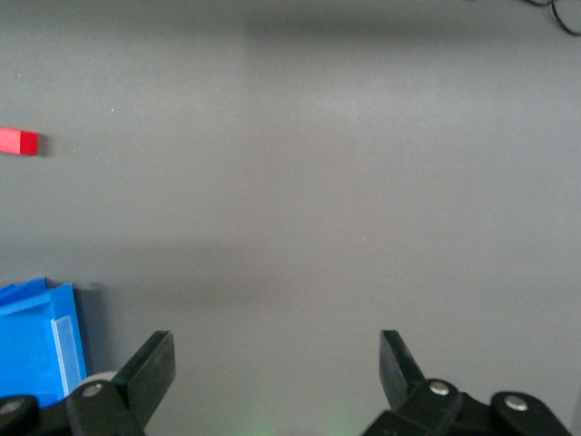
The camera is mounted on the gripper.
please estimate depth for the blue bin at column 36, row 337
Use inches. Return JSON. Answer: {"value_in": 24.1}
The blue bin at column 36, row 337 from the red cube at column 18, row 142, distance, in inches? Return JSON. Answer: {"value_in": 13.3}
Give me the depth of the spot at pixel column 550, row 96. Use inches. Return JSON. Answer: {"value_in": 21.4}
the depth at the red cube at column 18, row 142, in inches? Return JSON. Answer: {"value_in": 20.8}
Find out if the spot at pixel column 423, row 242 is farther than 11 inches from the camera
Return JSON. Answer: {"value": true}
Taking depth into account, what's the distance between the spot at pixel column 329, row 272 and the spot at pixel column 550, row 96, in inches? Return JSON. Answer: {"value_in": 17.6}
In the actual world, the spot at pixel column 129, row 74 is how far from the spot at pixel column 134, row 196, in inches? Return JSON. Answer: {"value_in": 7.5}
